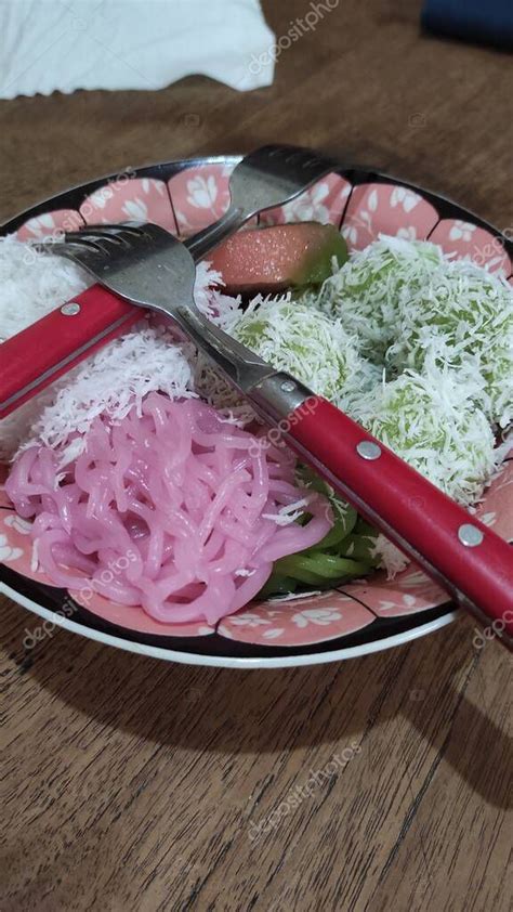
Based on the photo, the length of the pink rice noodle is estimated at 4.0 in.
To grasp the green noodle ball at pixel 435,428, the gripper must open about 1.8 in.
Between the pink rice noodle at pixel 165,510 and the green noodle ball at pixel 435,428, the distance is 3.6 in.
